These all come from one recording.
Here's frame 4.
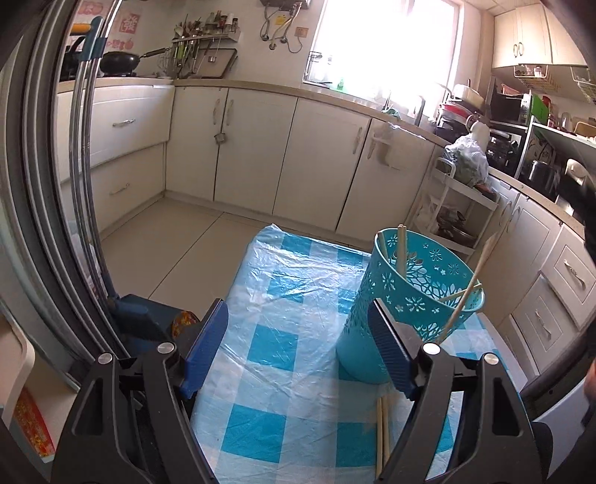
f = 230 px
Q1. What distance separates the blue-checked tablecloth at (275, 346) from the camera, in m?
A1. 0.260

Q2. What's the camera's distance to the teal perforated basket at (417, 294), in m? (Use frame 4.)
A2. 0.156

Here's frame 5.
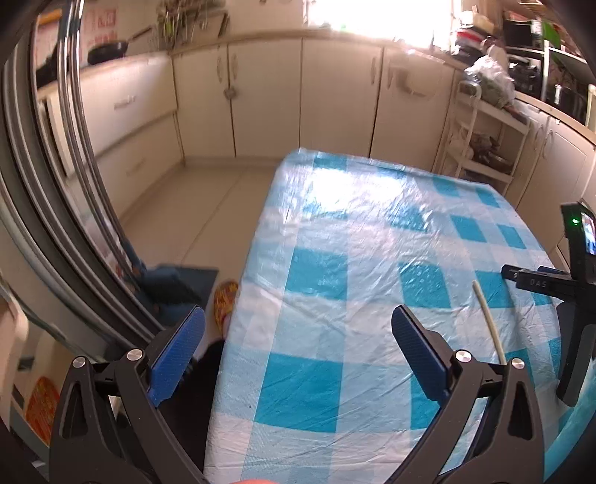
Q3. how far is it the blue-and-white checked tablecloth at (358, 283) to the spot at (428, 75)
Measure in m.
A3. 0.977

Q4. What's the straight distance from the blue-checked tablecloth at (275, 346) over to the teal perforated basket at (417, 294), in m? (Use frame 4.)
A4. 0.180

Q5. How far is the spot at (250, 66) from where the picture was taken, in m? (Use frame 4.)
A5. 1.271

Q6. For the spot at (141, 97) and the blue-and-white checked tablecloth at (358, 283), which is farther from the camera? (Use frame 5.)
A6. spot at (141, 97)

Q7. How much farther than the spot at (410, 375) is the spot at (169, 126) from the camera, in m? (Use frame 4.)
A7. 0.996

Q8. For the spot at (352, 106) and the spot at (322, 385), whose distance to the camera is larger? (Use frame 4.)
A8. spot at (352, 106)

